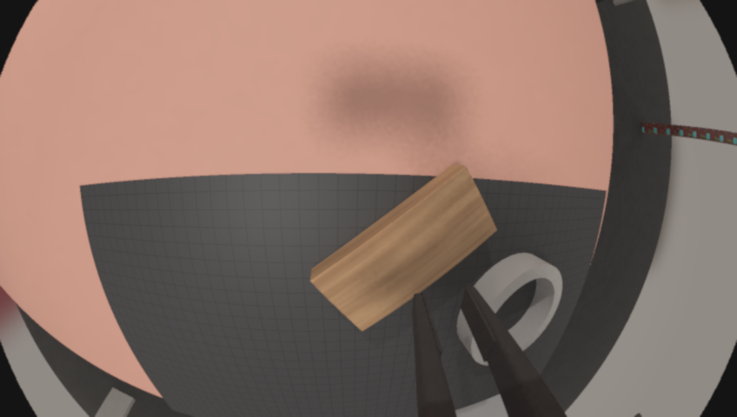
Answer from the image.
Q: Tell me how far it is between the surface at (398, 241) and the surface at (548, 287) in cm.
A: 15.0 cm
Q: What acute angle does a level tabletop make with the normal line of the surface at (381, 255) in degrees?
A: 90°
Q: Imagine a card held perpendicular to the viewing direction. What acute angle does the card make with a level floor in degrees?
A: 16°
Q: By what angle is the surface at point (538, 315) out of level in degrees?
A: 90°
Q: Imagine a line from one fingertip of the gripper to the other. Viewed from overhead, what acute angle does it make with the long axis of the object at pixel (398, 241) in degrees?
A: 33°
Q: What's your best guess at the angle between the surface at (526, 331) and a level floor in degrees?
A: 90°
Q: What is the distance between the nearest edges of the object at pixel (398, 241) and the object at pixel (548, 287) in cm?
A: 3.7 cm
